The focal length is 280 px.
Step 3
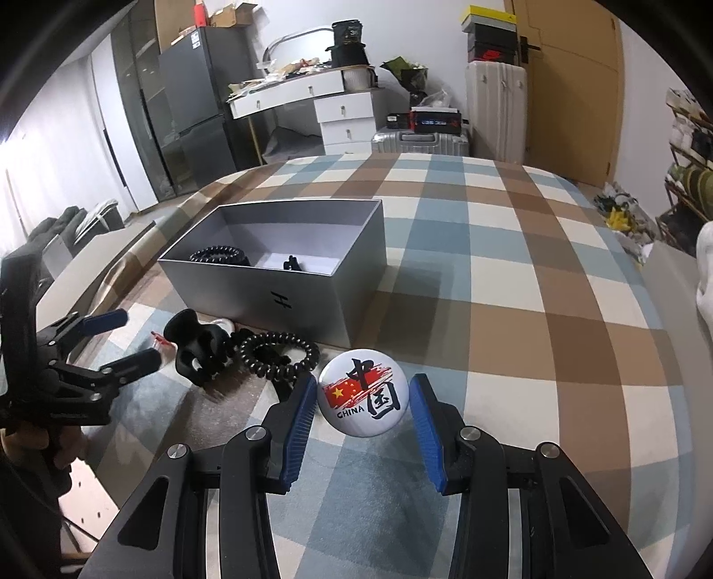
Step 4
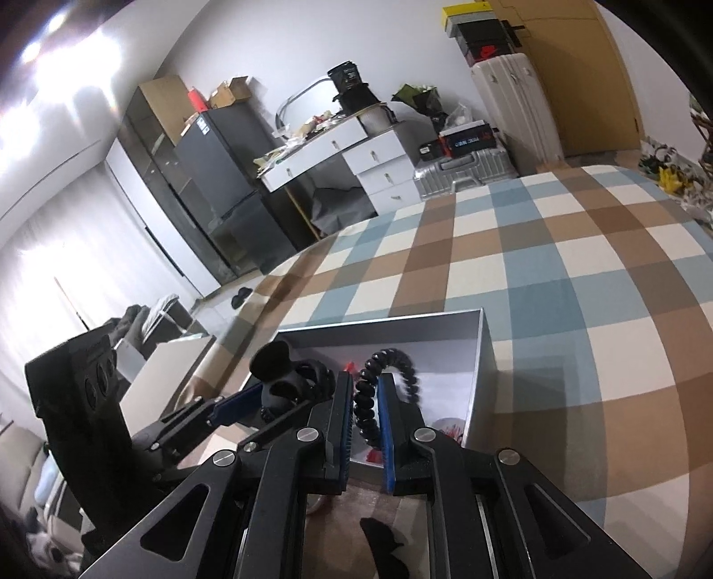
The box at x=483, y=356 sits 0.135 meters from the camera.
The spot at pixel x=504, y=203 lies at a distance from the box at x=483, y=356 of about 0.330 meters.
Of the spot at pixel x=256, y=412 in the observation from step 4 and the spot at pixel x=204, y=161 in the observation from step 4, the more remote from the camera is the spot at pixel x=204, y=161 in the observation from step 4.
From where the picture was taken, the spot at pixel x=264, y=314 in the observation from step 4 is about 0.454 meters away.
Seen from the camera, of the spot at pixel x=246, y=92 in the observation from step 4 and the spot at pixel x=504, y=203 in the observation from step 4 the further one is the spot at pixel x=246, y=92 in the observation from step 4.
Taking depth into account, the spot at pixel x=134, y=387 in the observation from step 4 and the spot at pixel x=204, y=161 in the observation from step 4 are 1.804 meters apart.
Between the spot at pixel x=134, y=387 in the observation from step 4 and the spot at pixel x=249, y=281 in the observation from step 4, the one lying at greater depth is the spot at pixel x=249, y=281 in the observation from step 4.
